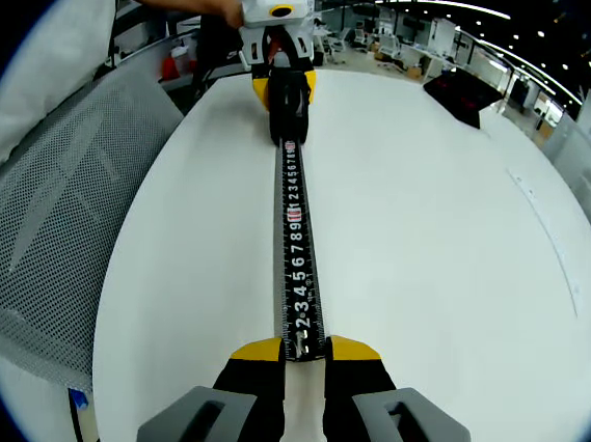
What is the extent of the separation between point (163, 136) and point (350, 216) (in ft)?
1.06

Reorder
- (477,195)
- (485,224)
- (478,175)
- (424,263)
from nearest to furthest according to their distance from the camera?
1. (424,263)
2. (485,224)
3. (477,195)
4. (478,175)

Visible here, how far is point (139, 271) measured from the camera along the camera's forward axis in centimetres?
14.9

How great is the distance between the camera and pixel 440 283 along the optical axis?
14.4 cm

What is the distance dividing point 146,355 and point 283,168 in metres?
0.20

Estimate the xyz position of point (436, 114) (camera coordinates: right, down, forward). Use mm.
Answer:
(294, -230, 355)

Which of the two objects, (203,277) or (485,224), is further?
(485,224)

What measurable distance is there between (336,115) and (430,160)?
0.499ft

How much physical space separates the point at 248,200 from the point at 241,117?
0.18 meters

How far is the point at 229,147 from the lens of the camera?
9.74 inches

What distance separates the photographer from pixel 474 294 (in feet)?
0.45

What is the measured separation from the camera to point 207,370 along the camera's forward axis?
0.11m

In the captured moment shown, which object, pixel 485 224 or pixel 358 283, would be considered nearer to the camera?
pixel 358 283

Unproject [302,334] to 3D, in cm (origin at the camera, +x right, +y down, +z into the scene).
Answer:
(0.3, 6.3, 11.1)

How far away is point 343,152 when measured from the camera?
242 mm

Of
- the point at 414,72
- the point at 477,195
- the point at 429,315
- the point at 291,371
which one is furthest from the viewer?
the point at 414,72

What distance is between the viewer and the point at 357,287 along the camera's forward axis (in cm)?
14.6

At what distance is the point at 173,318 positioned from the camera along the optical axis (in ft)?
0.42

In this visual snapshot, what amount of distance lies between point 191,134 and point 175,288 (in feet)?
0.75

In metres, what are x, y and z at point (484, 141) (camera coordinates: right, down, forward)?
(0.396, -0.175, 0.315)

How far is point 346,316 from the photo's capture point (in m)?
0.13

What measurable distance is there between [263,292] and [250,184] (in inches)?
4.23

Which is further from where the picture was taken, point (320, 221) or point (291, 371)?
point (320, 221)
